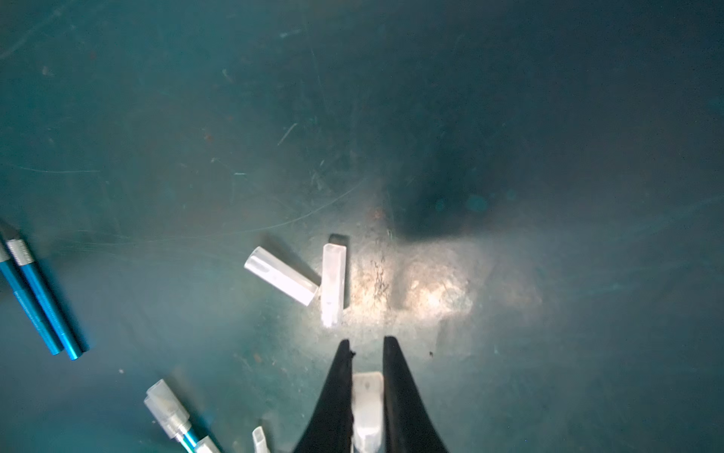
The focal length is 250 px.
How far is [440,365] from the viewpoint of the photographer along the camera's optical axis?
0.447 feet

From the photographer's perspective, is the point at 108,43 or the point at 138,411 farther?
the point at 138,411

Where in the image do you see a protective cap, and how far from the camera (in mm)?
(367,408), 76 mm

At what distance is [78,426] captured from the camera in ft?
0.971

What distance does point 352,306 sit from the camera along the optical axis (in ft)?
0.457

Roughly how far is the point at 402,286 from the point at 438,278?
0.018 meters

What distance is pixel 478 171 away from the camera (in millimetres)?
102

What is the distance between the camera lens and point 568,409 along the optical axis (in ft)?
0.408

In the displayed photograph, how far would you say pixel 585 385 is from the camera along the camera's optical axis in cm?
11.8

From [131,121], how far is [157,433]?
281 mm

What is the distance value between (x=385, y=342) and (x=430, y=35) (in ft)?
0.344

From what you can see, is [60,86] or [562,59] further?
[60,86]

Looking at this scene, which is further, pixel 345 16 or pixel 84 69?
pixel 84 69

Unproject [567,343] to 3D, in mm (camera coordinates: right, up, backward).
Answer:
(93, -55, -114)

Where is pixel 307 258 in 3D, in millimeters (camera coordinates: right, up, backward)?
(-29, -23, -138)

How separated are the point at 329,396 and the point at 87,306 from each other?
0.266 meters

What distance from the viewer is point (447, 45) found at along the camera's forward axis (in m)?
0.092

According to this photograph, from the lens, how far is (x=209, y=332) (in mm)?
180
